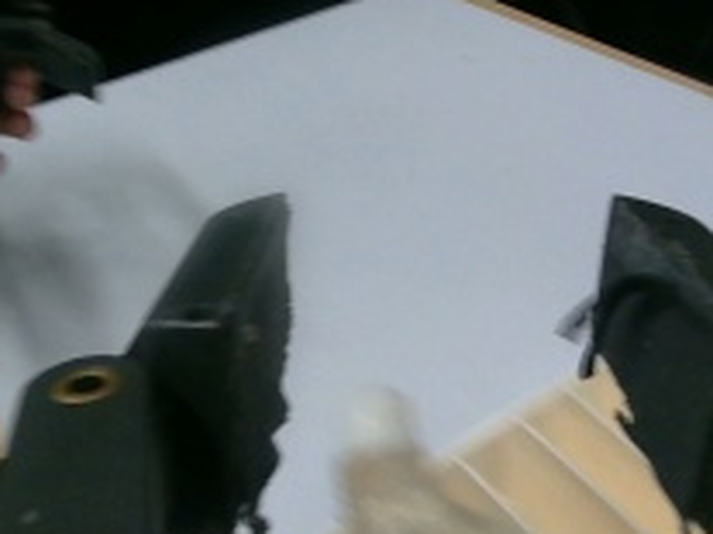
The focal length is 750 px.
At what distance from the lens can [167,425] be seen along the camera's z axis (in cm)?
7.5

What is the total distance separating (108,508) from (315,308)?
348 millimetres

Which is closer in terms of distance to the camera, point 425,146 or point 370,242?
point 370,242

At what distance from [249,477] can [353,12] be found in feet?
2.29

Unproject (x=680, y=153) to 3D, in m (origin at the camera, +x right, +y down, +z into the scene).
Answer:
(0.209, -0.074, 0.475)

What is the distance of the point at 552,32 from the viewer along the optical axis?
67.3 centimetres

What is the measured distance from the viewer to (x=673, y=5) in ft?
5.08

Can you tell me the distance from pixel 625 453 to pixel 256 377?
7.61 inches

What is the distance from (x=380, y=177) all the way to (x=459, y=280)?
0.12m

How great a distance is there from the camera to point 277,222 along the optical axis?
98mm

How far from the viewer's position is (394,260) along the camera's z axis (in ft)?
1.40

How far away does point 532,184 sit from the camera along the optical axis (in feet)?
1.53

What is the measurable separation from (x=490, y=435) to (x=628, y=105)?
353 mm

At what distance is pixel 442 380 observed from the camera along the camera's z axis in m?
0.35

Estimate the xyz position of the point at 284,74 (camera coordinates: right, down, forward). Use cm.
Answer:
(-6.1, -16.5, 63.2)

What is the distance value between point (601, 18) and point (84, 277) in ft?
4.97

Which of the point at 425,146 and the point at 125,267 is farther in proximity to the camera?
the point at 425,146

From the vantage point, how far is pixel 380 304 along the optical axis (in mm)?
400

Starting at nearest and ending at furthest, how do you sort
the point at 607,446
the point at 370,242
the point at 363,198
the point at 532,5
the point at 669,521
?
the point at 669,521, the point at 607,446, the point at 370,242, the point at 363,198, the point at 532,5

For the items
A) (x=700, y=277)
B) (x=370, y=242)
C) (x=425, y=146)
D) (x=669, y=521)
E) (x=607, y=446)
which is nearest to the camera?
(x=700, y=277)

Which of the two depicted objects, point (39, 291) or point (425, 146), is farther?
point (425, 146)

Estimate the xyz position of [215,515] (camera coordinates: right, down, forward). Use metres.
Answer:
(-0.015, 0.026, 0.080)

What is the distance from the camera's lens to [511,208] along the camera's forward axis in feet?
1.48
